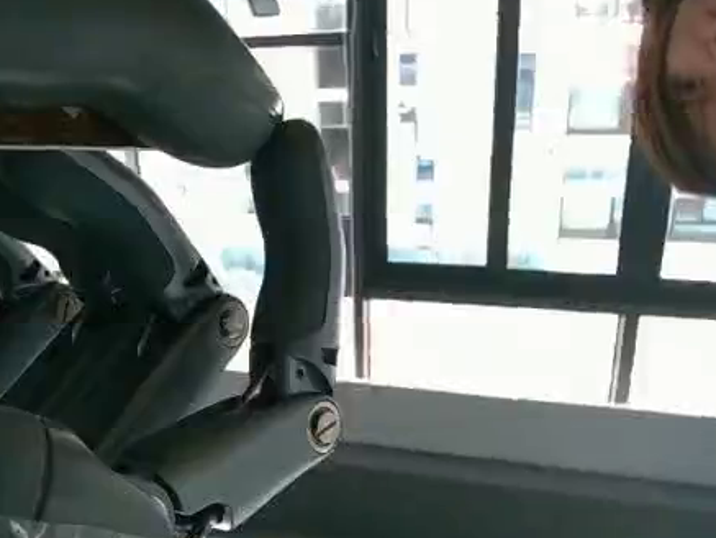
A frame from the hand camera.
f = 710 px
I want to know how far the spot at pixel (628,189) is from the camera. Use metres. No need to be exact. 2.9 m
Give the depth of the spot at pixel (564,492) relative to the camera. Use metres. No need to be exact. 2.9 m
Range to the spot at pixel (559,246)? Use metres. No need to be exact. 3.1 m
how far is the spot at pixel (634,512) from the spot at pixel (628,189) in real life
Use metres. No need to be exact. 1.2 m
